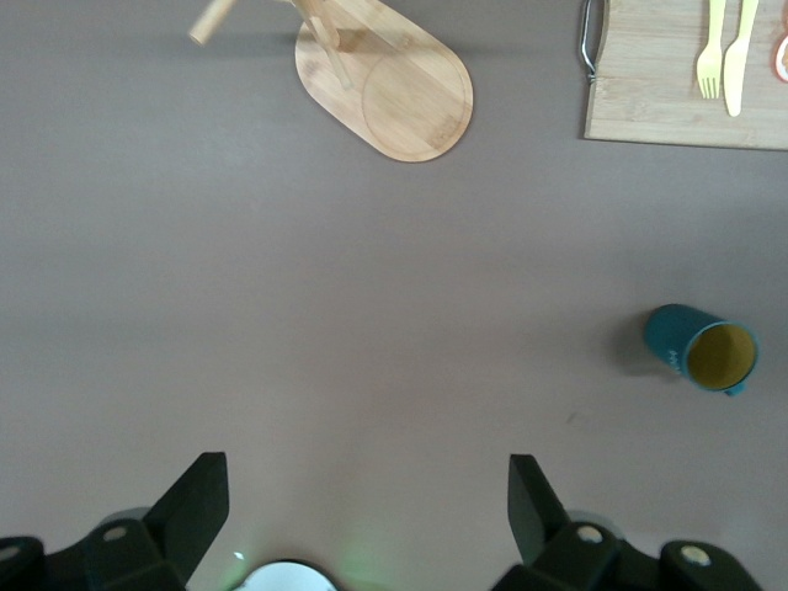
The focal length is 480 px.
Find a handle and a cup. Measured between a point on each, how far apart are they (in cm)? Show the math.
Handle: pixel (206, 30), depth ≈ 31.0 cm
Cup: pixel (709, 350), depth ≈ 57.8 cm
Offset across the image ≈ 55.9 cm
Depth offset = 57.8 − 31.0 = 26.8 cm
Total distance = √(offset across the image² + depth offset²) = √(55.9² + 26.8²) = 62.0 cm
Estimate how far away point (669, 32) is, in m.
0.524
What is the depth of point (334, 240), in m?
0.597
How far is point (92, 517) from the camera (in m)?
0.689
